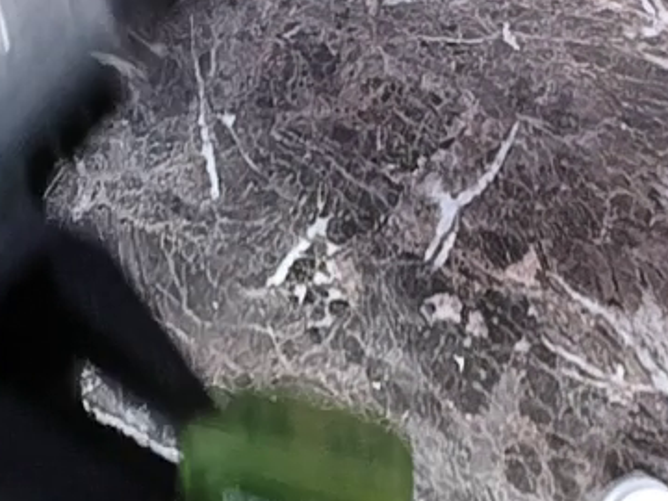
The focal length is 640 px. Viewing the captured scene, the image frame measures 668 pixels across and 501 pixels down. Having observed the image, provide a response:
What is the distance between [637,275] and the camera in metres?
0.23

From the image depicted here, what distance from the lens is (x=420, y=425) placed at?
0.24m

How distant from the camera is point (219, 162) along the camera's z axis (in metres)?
0.31

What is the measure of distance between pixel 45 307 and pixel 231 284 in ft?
0.58

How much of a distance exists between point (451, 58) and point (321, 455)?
0.728ft

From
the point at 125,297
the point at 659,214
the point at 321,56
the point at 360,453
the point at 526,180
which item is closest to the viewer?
the point at 360,453

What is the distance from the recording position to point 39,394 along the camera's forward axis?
0.331 feet

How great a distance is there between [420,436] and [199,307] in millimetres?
120

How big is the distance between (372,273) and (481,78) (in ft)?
0.32

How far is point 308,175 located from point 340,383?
3.72 inches

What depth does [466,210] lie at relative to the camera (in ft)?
0.85

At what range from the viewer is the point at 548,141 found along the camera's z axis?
0.25 metres

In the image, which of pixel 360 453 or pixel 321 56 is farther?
pixel 321 56

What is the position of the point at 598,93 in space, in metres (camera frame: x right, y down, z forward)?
(0.112, -0.066, 0.249)

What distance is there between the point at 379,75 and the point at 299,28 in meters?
0.05

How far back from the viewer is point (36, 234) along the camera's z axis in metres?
0.12

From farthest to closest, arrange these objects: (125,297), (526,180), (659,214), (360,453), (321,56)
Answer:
(321,56) > (526,180) > (659,214) > (125,297) > (360,453)

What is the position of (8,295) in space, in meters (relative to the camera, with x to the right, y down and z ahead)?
(-0.061, 0.008, 0.108)

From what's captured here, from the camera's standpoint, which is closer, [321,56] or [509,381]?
[509,381]

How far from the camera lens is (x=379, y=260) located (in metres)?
0.27

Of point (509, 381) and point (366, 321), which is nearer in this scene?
point (509, 381)

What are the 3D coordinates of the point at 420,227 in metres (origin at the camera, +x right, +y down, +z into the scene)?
(0.036, -0.010, 0.264)

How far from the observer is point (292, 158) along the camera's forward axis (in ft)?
0.97
